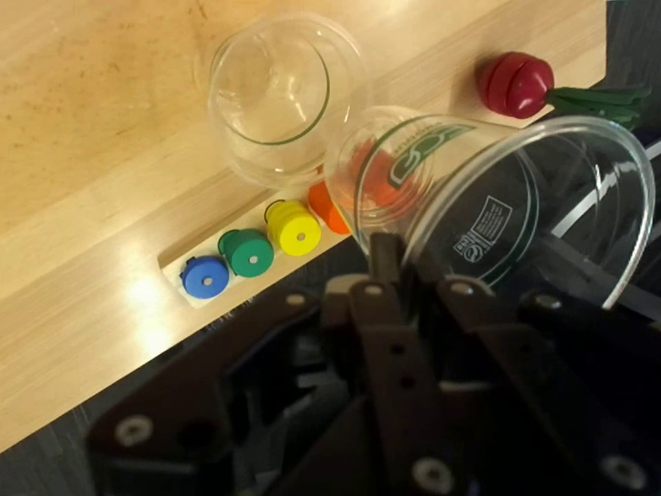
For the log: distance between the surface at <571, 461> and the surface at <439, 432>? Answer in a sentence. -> I'd say 1.8 cm.
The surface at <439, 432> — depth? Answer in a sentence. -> I'd say 7.3 cm.
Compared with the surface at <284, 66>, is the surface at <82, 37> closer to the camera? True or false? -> true
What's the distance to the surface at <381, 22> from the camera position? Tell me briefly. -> Depth: 39.1 cm.
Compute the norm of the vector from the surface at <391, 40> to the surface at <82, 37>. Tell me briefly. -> Estimated: 22.4 cm.
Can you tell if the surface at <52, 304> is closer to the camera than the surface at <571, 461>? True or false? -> false
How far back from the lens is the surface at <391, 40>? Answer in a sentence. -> Its depth is about 40.0 cm.
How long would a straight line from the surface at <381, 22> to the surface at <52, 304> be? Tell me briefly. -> Estimated: 33.4 cm.
